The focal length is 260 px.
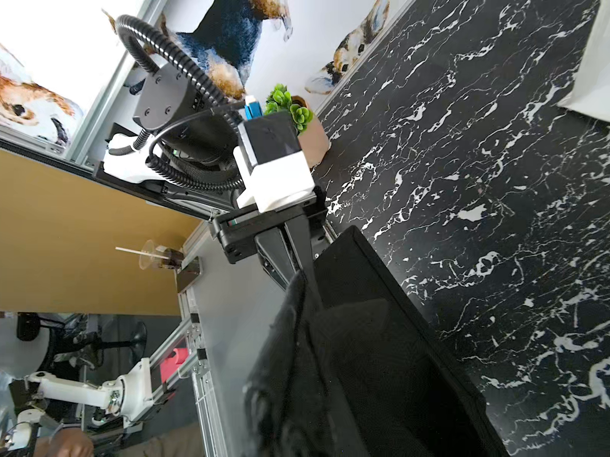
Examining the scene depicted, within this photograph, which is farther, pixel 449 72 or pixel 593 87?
pixel 449 72

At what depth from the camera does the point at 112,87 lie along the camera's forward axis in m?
0.532

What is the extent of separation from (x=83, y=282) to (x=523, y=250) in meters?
1.360

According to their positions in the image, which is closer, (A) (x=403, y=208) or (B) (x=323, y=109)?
(A) (x=403, y=208)

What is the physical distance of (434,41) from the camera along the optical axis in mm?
569

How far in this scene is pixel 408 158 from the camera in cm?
53.5

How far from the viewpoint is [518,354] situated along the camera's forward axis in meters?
0.359

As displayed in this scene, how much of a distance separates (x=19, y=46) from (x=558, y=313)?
0.946 m

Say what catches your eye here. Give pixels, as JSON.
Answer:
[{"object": "bag", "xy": [368, 356]}]

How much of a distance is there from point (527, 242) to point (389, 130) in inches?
13.21

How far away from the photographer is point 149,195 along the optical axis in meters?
0.459

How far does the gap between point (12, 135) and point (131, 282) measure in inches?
27.99

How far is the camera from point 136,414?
2.627ft

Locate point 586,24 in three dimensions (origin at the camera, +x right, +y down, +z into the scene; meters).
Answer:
(0.453, -0.306, 0.410)

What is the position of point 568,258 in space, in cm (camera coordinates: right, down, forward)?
(36.9, 4.0, 35.3)

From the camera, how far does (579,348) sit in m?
0.326

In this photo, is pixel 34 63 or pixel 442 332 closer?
pixel 442 332

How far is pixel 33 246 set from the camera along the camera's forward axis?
0.834 metres
